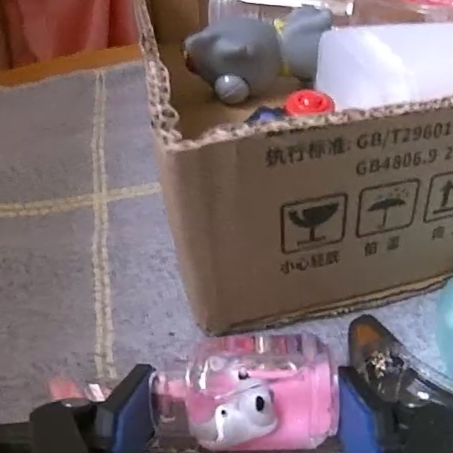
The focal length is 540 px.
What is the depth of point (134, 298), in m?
0.197
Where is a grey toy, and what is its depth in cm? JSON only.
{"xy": [241, 53], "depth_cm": 23.8}
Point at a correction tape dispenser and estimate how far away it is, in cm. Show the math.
Location: (245, 392)
Opposite edges: (242, 335), (246, 450)
Apparent size = √((246 - 242)² + (450 - 335)²) = 115 px
True size ≈ 3.1 cm
Depth = focal length × true size / apparent size = 540 × 3.1 / 115 = 14.6 cm
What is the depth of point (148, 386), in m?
0.127
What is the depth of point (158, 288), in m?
0.201
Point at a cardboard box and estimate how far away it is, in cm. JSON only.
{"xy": [338, 211], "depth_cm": 15.6}
